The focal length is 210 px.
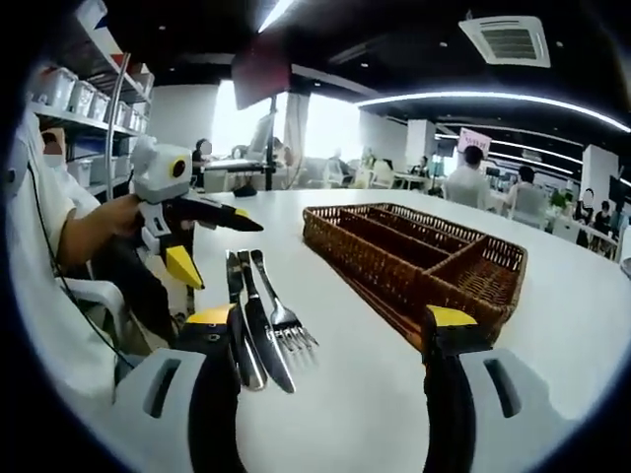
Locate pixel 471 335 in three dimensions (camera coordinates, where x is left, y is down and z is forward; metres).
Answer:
(-0.065, 0.052, 0.067)

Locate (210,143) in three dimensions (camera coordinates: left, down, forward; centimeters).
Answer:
(197.8, -129.2, 297.8)

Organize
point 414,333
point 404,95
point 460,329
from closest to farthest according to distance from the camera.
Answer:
point 460,329
point 414,333
point 404,95

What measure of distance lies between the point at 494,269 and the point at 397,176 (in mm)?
3545

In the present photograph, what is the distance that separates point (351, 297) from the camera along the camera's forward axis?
8.76 inches

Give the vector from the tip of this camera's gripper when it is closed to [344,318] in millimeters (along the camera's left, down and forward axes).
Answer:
(-5, 41, 59)

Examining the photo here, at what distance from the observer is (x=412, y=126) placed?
505.5 centimetres

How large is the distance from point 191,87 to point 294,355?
4.782m

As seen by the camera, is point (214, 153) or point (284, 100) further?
point (284, 100)

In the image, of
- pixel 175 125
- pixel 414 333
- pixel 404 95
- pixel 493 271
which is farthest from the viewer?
pixel 404 95

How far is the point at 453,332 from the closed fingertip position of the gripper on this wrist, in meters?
0.072

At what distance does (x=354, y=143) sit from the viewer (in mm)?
4795

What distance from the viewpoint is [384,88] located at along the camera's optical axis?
3783mm

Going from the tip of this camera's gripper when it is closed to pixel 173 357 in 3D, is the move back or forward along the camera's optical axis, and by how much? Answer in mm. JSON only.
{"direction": "back", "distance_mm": 78}

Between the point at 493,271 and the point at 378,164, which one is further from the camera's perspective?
the point at 378,164

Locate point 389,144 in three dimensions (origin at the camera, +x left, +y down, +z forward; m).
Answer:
(-1.709, -2.056, 5.280)

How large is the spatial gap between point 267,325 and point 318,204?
517 millimetres

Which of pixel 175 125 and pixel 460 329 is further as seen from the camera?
pixel 175 125

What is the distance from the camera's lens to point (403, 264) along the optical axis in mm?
195

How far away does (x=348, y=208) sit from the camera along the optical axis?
431mm

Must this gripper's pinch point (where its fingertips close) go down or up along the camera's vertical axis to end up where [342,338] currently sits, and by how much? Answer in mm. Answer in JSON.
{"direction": "down", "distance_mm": 48}

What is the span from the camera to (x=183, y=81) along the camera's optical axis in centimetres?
279.6

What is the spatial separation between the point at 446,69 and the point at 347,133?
9.121 feet

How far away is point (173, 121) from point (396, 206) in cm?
439.8

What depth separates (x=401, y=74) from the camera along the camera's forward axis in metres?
3.027

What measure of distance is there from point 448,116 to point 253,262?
5618 mm

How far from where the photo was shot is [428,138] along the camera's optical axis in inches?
190.67
